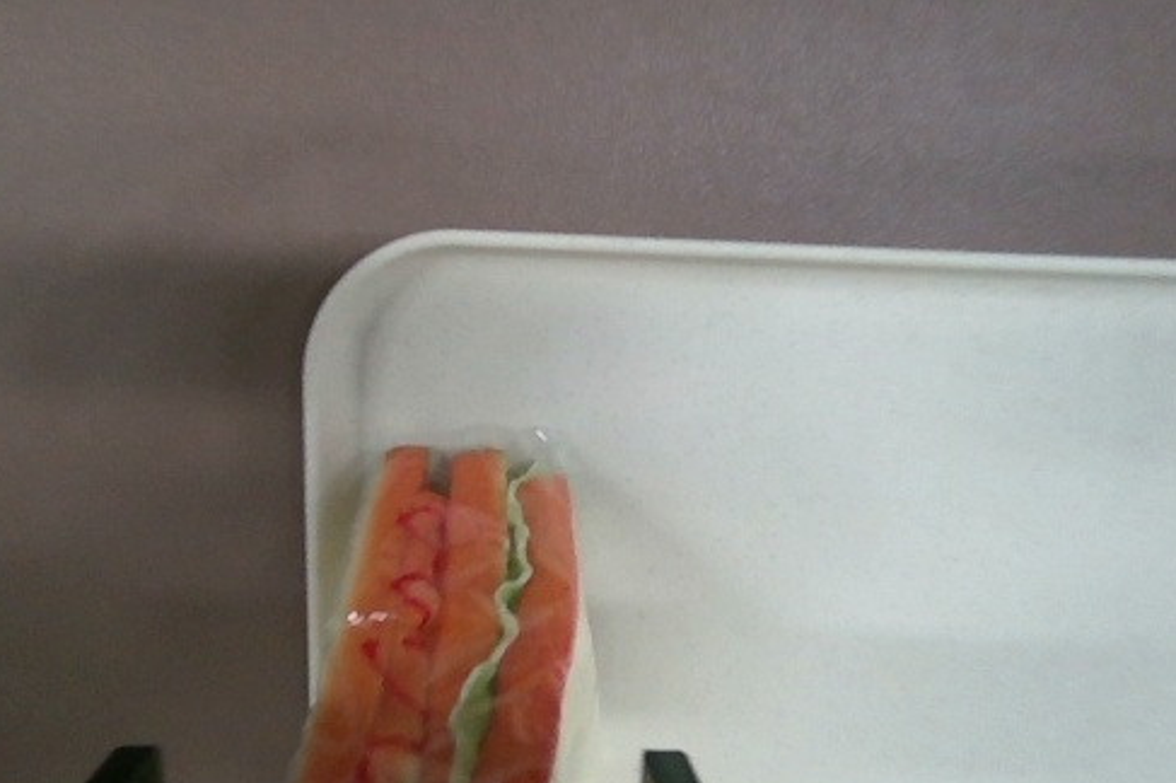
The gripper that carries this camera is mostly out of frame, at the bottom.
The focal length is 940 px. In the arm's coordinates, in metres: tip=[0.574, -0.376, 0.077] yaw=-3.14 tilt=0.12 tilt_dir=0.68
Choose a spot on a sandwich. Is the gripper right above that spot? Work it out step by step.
Sandwich: pixel (447, 702)
Spot straight below the gripper: (407, 774)
Offset right in the image ≈ 0.006 m
Offset up in the image ≈ 0.011 m
Image right, in the arm's axes = (cos(yaw), sin(yaw)) = (cos(-3.14), sin(-3.14)) = (-1.000, -0.002)
Image up, in the arm's axes = (-sin(yaw), cos(yaw)) = (0.002, -1.000)
Move = offset right × image right + offset up × image up = 0.006 × (-1.000, -0.002) + 0.011 × (0.002, -1.000) = (-0.006, -0.011) m
New position = tip + move = (0.574, -0.376) + (-0.006, -0.011) = (0.568, -0.387) m
Length of the move = √((-0.006)² + (-0.011)²) = 0.013 m
Lined up (within 0.02 m)? 0.013 < 0.02, so yes
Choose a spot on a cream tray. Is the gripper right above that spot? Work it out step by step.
Cream tray: pixel (904, 511)
Spot straight below the gripper: (407, 774)
Offset right in the image ≈ 0.107 m
Offset up in the image ≈ 0.027 m
Image right, in the arm's axes = (cos(yaw), sin(yaw)) = (cos(-3.14), sin(-3.14)) = (-1.000, -0.002)
Image up, in the arm's axes = (-sin(yaw), cos(yaw)) = (0.002, -1.000)
Move = offset right × image right + offset up × image up = 0.107 × (-1.000, -0.002) + 0.027 × (0.002, -1.000) = (-0.107, -0.027) m
New position = tip + move = (0.574, -0.376) + (-0.107, -0.027) = (0.467, -0.403) m
Length of the move = √((-0.107)² + (-0.027)²) = 0.110 m
Lined up (within 0.02 m)? 0.110 ≥ 0.02, so no
